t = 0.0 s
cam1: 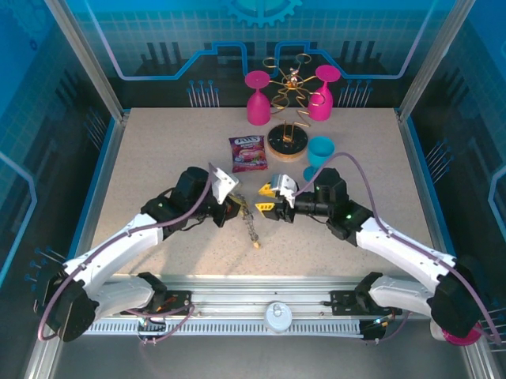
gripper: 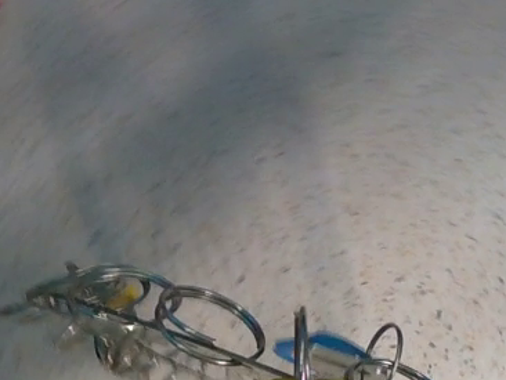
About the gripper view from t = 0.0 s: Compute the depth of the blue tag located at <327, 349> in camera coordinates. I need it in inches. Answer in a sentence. The range from the camera to the blue tag located at <327, 349> is 10.5 inches.
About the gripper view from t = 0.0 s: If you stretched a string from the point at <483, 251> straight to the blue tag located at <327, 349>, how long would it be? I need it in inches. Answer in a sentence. The distance from the point at <483, 251> to the blue tag located at <327, 349> is 4.5 inches.
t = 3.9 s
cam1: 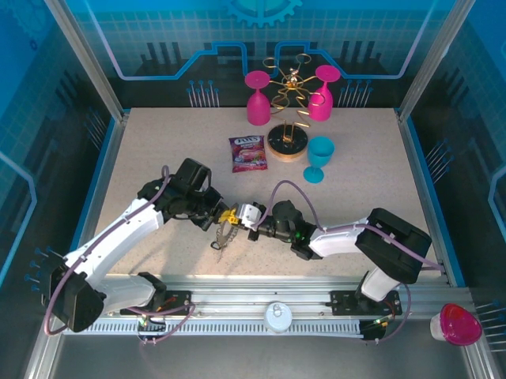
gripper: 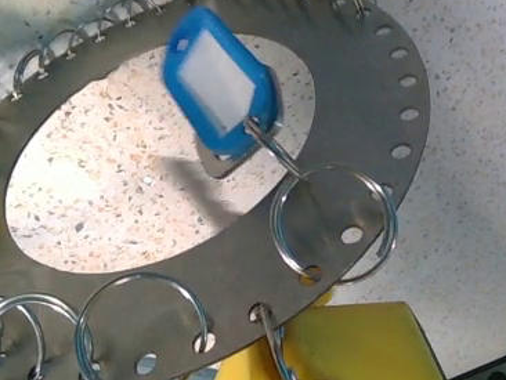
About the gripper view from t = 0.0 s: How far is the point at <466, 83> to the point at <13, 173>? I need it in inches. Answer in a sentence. The segment joining the point at <466, 83> and the point at <13, 173> has a length of 11.2 inches.
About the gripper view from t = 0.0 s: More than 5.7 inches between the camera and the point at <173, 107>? Yes.
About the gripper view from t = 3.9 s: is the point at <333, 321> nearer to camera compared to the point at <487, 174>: Yes.
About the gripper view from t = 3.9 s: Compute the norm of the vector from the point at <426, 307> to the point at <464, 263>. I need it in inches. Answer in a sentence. The estimated distance from the point at <464, 263> to the point at <426, 307> is 2.0 inches.
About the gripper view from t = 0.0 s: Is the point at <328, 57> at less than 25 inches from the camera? Yes.
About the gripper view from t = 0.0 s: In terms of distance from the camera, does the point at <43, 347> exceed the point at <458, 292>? No.
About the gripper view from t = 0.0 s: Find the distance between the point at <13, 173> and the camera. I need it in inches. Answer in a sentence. From where the picture was taken, the point at <13, 173> is about 11.0 inches away.
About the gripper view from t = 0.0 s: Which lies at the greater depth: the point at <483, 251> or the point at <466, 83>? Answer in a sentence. From the camera's viewpoint, the farther of the point at <483, 251> and the point at <466, 83> is the point at <466, 83>.
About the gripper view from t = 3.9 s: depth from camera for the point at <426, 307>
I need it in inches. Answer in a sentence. Measured from the camera, the point at <426, 307> is 17.9 inches away.
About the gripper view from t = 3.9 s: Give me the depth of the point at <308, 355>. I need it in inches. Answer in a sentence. The picture puts the point at <308, 355> at a depth of 3.8 inches.
